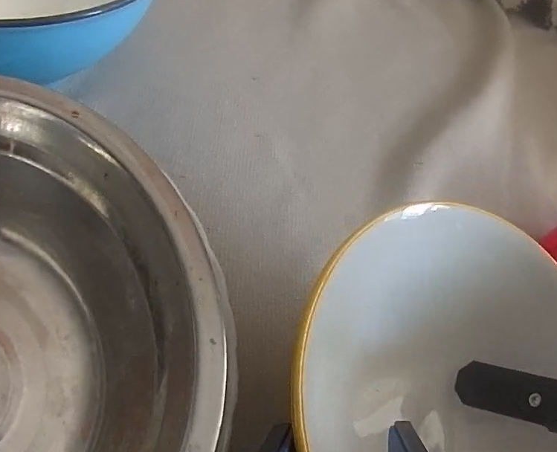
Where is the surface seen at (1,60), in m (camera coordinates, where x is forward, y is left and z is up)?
(0.184, 0.104, 0.064)

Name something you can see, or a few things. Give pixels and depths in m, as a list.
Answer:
- yellow-rimmed bowl [436,346]: 0.189 m

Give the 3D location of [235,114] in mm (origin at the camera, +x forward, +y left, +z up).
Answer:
(279, 22, 57)

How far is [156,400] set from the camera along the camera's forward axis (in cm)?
15.7

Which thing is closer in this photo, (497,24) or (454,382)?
(454,382)

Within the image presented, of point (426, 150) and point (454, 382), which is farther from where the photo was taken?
point (426, 150)

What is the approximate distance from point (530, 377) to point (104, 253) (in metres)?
0.149

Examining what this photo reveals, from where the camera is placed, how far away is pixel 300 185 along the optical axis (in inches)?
10.60

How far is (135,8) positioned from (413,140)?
7.01 inches

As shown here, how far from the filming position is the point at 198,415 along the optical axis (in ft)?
0.455

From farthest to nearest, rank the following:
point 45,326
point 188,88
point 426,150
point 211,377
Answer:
point 426,150, point 188,88, point 45,326, point 211,377

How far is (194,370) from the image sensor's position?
0.480 feet

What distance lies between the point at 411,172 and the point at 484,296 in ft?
0.406

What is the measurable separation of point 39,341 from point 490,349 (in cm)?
16.3

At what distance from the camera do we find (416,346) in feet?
0.612

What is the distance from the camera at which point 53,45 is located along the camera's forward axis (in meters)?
0.190

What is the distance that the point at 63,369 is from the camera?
6.93 inches

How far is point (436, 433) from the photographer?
0.617 feet
